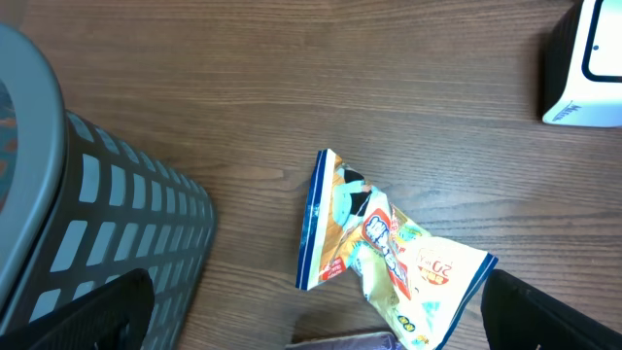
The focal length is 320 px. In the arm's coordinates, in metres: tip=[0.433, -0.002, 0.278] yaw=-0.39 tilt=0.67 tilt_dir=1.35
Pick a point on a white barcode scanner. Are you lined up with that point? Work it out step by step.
White barcode scanner: at (584, 50)
Going straight down, the gripper lands at: (338, 256)
Gap right in the picture: about 0.235 m
Gap up in the picture: about 0.195 m
Picture right, in the arm's axes = (cos(yaw), sin(yaw)) = (cos(-0.39), sin(-0.39)) = (0.925, -0.380)
Picture up, in the arm's axes = (-sin(yaw), cos(yaw)) = (0.380, 0.925)
Move = gap right * picture right + gap up * picture up = 0.235 * (0.925, -0.380) + 0.195 * (0.380, 0.925) = (0.291, 0.091) m
New position = tip + move = (0.433, -0.002) + (0.291, 0.091) = (0.724, 0.089) m
Distance to move = sqrt(0.291^2 + 0.091^2) = 0.305 m
Lined up (within 0.02 m)? 0.305 >= 0.02, so no
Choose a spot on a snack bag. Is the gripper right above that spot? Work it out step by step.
Snack bag: at (424, 272)
Going straight down, the gripper lands at: (338, 256)
Gap right in the picture: about 0.084 m
Gap up in the picture: about -0.015 m
Picture right, in the arm's axes = (cos(yaw), sin(yaw)) = (cos(-0.39), sin(-0.39)) = (0.925, -0.380)
Picture up, in the arm's axes = (-sin(yaw), cos(yaw)) = (0.380, 0.925)
Move = gap right * picture right + gap up * picture up = 0.084 * (0.925, -0.380) + (-0.015) * (0.380, 0.925) = (0.072, -0.046) m
New position = tip + move = (0.433, -0.002) + (0.072, -0.046) = (0.505, -0.048) m
Distance to move = sqrt(0.072^2 + (-0.046)^2) = 0.085 m
Lined up (within 0.02 m)? 0.085 >= 0.02, so no
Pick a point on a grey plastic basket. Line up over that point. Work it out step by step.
Grey plastic basket: at (107, 215)
Going straight down, the gripper lands at: (338, 256)
Gap right in the picture: about -0.130 m
Gap up in the picture: about 0.027 m
Picture right, in the arm's axes = (cos(yaw), sin(yaw)) = (cos(-0.39), sin(-0.39)) = (0.925, -0.380)
Picture up, in the arm's axes = (-sin(yaw), cos(yaw)) = (0.380, 0.925)
Move = gap right * picture right + gap up * picture up = -0.130 * (0.925, -0.380) + 0.027 * (0.380, 0.925) = (-0.110, 0.074) m
New position = tip + move = (0.433, -0.002) + (-0.110, 0.074) = (0.323, 0.072) m
Distance to move = sqrt((-0.110)^2 + 0.074^2) = 0.133 m
Already lined up (within 0.02 m)? 0.133 >= 0.02, so no
